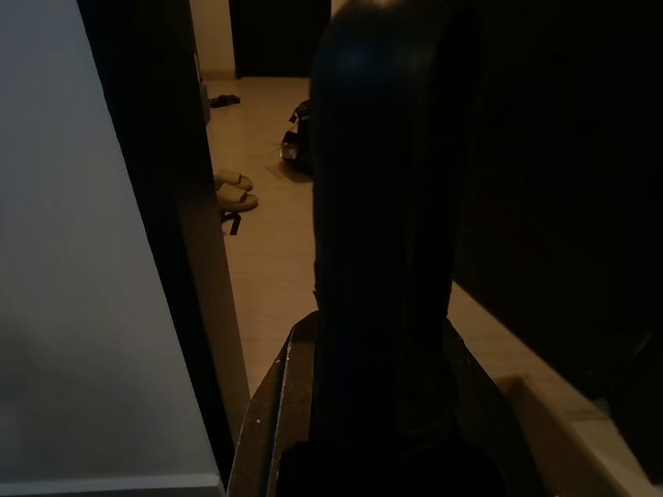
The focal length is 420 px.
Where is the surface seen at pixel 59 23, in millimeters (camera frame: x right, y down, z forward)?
(-206, -166, 315)

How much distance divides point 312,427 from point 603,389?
3.895ft

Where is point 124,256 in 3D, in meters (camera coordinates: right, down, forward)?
(-0.225, 0.014, 0.452)

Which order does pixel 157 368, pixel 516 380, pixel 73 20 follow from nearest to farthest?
1. pixel 73 20
2. pixel 157 368
3. pixel 516 380

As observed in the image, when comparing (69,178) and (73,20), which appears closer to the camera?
(73,20)

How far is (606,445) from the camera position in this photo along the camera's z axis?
0.944m

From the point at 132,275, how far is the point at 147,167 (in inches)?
5.65

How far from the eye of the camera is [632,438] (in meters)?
0.938

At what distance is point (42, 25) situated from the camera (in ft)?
1.034

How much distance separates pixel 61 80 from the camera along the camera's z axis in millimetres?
340

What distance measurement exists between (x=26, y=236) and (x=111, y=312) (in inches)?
4.89

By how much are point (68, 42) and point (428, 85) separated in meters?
0.362

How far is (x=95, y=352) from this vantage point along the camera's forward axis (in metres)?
0.539

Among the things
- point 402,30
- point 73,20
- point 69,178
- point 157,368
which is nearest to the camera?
point 402,30

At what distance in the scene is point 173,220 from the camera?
427mm

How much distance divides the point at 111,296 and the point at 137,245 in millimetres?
87

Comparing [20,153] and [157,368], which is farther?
[157,368]

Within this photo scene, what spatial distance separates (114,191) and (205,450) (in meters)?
0.501

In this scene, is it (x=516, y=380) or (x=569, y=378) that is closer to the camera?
(x=516, y=380)

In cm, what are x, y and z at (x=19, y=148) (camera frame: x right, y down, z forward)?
(-28.1, -8.5, 37.4)

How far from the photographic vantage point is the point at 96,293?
481mm

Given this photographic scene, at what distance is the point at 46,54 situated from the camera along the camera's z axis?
1.074ft

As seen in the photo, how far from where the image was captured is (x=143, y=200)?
0.410 meters
